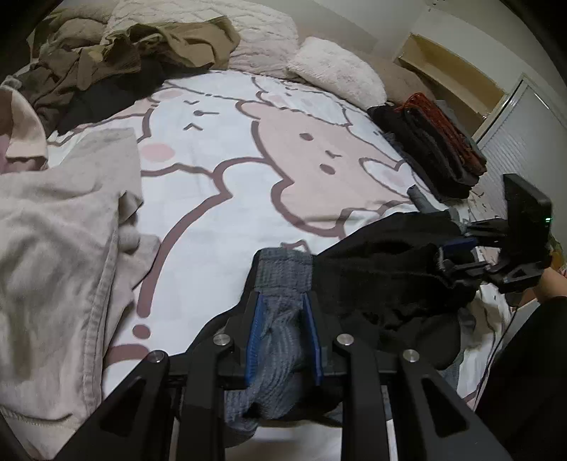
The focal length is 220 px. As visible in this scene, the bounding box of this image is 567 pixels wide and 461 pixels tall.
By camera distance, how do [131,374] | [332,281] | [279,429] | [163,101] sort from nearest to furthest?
[131,374], [279,429], [332,281], [163,101]

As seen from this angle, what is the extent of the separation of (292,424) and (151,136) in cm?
34.4

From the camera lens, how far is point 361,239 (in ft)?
0.705

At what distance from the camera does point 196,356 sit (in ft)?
0.214

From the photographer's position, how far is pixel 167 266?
6.00 inches

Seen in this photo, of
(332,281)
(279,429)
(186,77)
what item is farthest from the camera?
(186,77)

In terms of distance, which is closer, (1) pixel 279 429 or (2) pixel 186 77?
(1) pixel 279 429

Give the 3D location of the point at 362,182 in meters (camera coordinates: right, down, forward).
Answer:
(0.126, -0.093, 0.315)

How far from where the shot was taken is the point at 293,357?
97 mm

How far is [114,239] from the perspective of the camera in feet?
0.376

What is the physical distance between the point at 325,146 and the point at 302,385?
34.8cm

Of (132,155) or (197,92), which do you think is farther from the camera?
(197,92)

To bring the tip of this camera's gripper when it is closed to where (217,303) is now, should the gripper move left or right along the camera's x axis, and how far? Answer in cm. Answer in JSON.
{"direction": "left", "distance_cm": 4.7}

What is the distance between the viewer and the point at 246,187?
0.740 feet

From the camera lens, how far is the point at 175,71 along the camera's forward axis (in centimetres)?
33.9

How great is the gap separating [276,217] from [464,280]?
0.708 ft

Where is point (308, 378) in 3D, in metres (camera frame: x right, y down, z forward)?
(0.013, 0.069, 0.094)

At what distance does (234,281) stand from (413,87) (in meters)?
1.496

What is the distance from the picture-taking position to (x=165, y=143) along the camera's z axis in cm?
22.7

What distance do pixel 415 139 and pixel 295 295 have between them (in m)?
0.519

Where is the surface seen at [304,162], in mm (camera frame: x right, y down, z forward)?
(32, -111, 289)

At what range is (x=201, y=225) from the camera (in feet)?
0.599

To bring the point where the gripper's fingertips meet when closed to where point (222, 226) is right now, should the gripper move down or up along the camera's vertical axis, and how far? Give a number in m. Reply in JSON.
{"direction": "up", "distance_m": 0.050}

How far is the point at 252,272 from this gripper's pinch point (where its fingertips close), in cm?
2.8

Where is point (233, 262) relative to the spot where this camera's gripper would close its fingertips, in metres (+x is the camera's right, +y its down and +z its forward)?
(-0.039, -0.018, 0.043)

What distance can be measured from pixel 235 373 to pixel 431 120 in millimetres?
598
